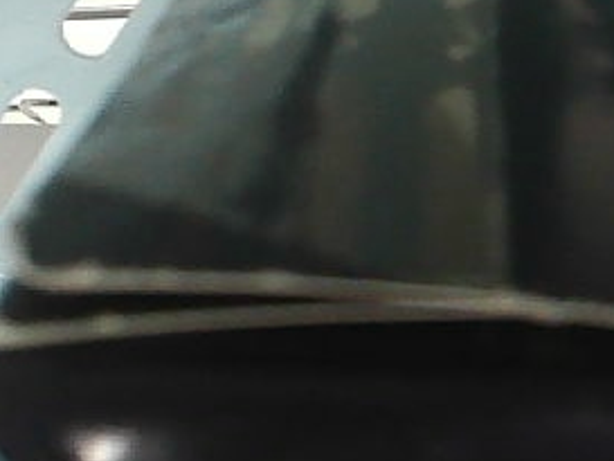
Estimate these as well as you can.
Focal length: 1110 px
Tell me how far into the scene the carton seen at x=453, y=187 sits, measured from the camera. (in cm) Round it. About 6 cm from the camera.
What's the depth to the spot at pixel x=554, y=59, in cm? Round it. It's roughly 7 cm from the lens.
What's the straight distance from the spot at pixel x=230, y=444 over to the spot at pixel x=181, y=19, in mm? Around 36 mm.
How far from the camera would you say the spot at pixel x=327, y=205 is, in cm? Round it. It's about 6 cm away.
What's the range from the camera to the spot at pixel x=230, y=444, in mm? Somewhere near 68 mm.
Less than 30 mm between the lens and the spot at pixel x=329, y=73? no
